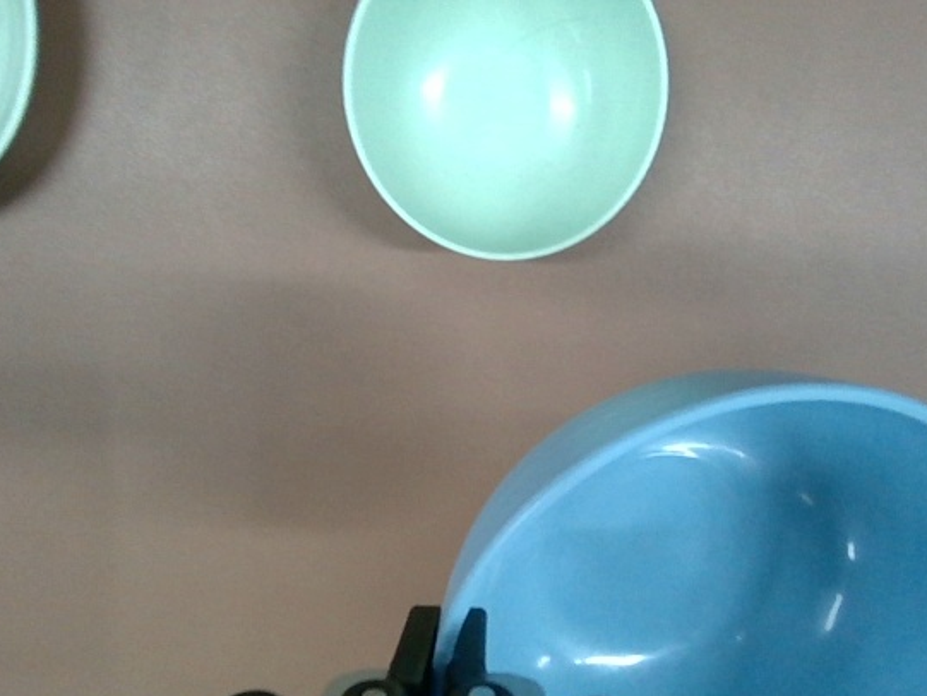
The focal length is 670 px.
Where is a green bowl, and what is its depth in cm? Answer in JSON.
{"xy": [506, 119], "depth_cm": 31.8}
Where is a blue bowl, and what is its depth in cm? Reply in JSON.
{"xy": [773, 561], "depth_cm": 18.2}
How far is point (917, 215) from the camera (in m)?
0.364
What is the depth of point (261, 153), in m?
0.322
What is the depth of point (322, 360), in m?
0.358
